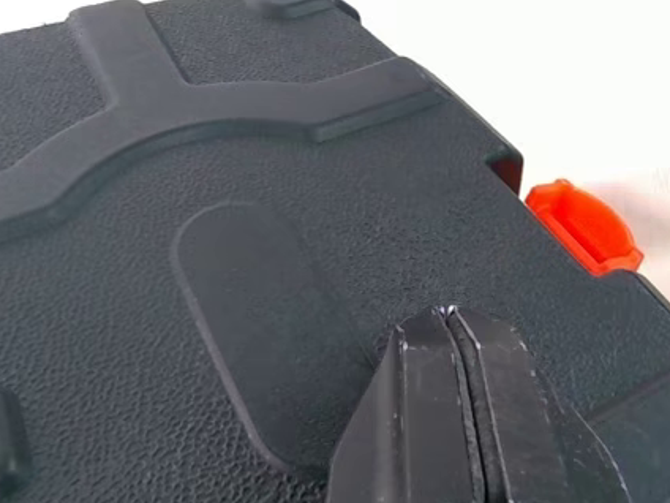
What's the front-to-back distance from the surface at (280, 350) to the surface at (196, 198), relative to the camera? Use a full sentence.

The distance from the camera to the surface at (196, 198) minus the distance to the surface at (280, 350) comes out to 0.024 m.

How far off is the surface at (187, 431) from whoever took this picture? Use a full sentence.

Looking through the camera, the surface at (187, 431) is about 0.093 m away.

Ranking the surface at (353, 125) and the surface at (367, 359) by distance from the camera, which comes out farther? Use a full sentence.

When the surface at (353, 125) and the surface at (367, 359) are compared by camera distance, the farther is the surface at (353, 125).

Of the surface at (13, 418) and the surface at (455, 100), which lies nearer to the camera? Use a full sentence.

Of the surface at (13, 418) and the surface at (455, 100), nearest the camera position is the surface at (13, 418).

